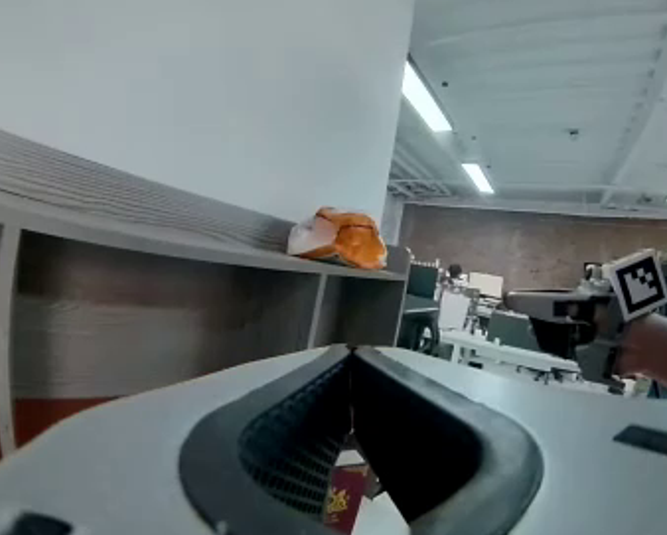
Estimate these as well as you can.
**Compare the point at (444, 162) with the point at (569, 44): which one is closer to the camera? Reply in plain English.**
the point at (569, 44)

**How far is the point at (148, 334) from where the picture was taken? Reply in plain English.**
Its depth is about 1.2 ft.

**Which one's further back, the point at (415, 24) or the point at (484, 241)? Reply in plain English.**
It would be the point at (484, 241).

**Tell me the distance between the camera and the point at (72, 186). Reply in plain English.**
Estimated at 0.8 ft.

